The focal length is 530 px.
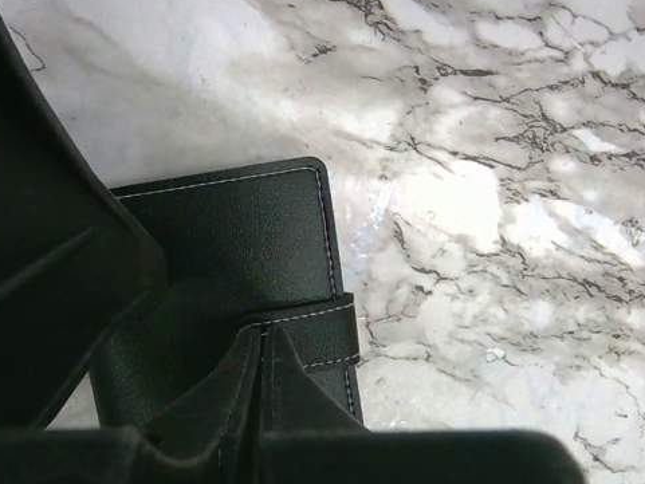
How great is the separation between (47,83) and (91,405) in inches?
3.93

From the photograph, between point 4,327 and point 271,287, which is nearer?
point 4,327

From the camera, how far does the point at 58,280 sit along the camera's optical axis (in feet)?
0.326

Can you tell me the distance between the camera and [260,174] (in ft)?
0.497

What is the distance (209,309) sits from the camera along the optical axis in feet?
0.493

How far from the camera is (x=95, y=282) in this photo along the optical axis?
0.112 metres

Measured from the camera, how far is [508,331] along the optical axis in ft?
0.634

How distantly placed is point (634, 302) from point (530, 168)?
0.068m

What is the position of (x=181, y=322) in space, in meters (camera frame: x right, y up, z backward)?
(-0.041, -0.023, -0.149)

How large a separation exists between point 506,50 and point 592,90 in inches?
1.39

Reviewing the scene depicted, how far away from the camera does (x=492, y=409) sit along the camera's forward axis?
0.195 metres

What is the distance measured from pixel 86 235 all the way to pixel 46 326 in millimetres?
22

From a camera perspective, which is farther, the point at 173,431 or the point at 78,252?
the point at 78,252

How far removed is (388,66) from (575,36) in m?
0.068

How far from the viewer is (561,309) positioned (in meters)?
0.197

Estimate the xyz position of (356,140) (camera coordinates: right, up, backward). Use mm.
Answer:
(11, 33, -173)

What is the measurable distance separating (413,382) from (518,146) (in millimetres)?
89

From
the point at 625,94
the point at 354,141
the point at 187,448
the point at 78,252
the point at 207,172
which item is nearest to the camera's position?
the point at 187,448

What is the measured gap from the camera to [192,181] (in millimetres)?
148

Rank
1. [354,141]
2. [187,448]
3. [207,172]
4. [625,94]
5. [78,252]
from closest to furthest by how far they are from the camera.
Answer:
[187,448]
[78,252]
[207,172]
[354,141]
[625,94]

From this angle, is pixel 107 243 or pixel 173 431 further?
pixel 107 243

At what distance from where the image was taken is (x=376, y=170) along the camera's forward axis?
176 millimetres

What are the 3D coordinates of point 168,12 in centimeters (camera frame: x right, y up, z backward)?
(-4.6, 6.8, -15.7)
